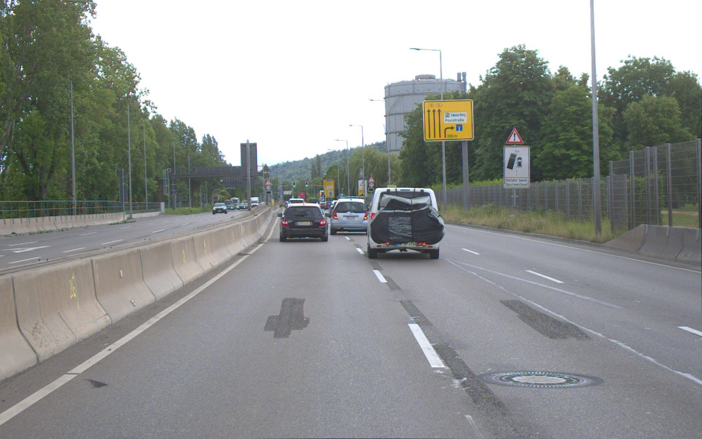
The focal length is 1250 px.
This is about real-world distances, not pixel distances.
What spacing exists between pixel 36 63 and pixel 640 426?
70160 millimetres

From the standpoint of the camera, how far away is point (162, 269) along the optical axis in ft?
63.8

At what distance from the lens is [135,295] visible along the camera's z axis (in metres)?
16.7

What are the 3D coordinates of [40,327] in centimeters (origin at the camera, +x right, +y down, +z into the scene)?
(-293, 106, 1189)

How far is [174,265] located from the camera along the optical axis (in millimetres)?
20982

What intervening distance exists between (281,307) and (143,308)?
7.67 feet

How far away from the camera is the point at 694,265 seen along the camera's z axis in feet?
96.3

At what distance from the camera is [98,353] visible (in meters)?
12.5

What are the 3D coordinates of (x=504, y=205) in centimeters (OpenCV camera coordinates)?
(902, -54, 7263)

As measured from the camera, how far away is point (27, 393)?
9.86 meters

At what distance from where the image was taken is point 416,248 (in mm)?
30826

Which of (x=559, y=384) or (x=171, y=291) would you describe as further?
(x=171, y=291)

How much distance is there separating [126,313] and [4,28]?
4693 cm

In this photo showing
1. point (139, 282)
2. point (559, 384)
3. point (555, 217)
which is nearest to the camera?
point (559, 384)

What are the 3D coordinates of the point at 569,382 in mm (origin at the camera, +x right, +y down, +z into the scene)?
(1892, 1428, 10761)

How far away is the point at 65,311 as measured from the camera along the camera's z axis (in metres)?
13.1

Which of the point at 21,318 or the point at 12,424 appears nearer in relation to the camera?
the point at 12,424

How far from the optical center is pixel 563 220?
52.1 meters

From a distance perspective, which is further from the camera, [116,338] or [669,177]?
[669,177]

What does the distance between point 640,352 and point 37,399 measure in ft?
21.0

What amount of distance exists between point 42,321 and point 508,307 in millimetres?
8437

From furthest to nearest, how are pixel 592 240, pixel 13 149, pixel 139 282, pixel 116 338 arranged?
pixel 13 149 → pixel 592 240 → pixel 139 282 → pixel 116 338

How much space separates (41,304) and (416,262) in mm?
19355
